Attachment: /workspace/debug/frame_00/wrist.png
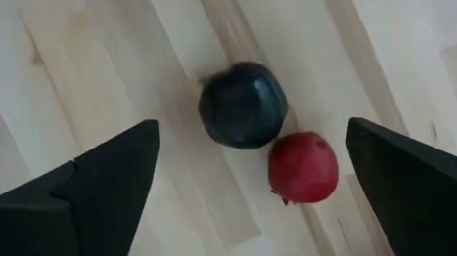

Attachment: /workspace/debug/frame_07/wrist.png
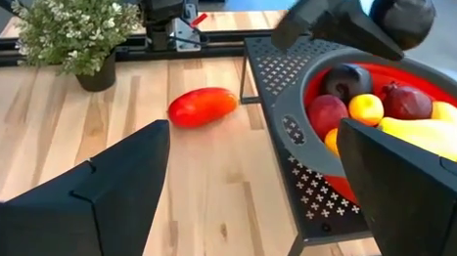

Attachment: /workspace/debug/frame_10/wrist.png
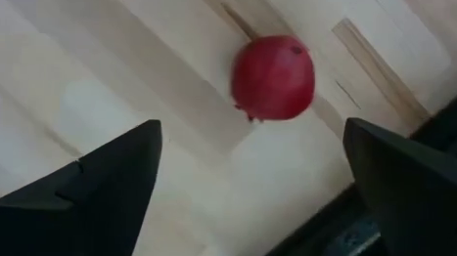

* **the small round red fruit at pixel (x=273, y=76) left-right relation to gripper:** right
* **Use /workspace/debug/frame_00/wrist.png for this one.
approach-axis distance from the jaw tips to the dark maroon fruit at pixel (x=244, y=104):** 7.6 centimetres
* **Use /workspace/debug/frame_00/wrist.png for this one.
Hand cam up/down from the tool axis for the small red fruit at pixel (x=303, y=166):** down
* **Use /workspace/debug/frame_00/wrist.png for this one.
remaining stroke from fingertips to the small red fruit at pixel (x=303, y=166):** 6.6 centimetres
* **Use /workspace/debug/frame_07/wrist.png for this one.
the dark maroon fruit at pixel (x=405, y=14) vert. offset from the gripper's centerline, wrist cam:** 1.6 centimetres up
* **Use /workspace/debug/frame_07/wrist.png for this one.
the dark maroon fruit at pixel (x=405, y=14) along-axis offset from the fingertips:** 17.3 centimetres
